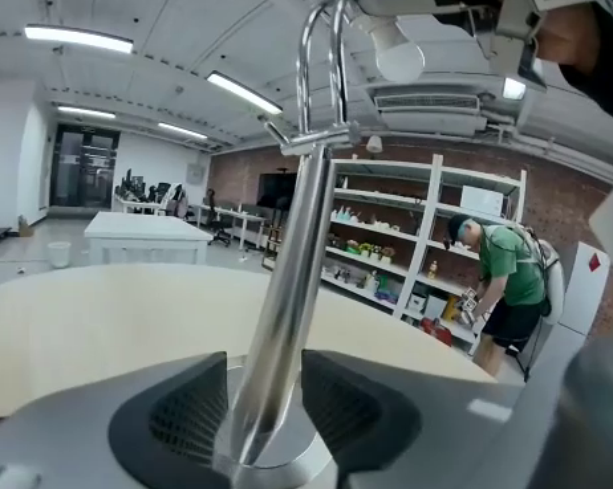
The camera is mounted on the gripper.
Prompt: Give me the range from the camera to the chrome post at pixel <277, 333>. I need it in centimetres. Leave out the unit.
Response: 10.7

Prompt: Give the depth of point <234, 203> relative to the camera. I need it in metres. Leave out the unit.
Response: 5.134

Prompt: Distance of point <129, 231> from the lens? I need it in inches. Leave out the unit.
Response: 26.3

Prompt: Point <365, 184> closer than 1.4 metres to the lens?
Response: nope

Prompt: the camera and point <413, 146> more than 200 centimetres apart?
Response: yep

